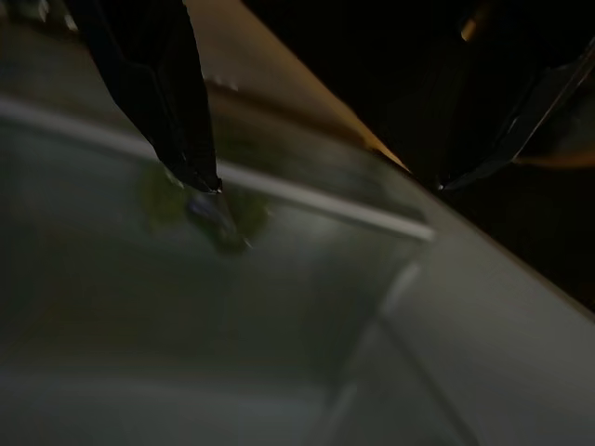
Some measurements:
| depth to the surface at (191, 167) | 0.10 m |
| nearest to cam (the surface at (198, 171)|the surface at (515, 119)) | the surface at (515, 119) |
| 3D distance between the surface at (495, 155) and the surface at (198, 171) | 0.07 m |
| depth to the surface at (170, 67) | 0.07 m |
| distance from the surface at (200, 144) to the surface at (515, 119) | 0.07 m |
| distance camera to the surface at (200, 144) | 0.09 m |
